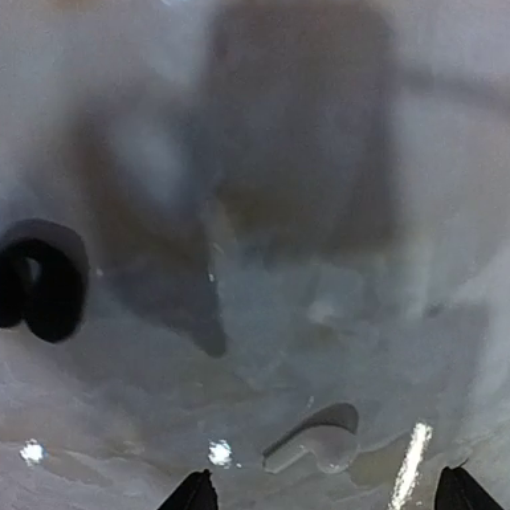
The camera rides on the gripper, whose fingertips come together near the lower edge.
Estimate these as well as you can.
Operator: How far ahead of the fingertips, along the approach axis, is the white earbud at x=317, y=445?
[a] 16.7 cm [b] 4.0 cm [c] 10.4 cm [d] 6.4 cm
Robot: [b]
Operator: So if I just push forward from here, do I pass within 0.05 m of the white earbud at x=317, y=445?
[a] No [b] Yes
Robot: [b]
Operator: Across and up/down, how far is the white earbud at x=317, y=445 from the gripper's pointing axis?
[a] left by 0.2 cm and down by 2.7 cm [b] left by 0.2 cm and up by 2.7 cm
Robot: [a]
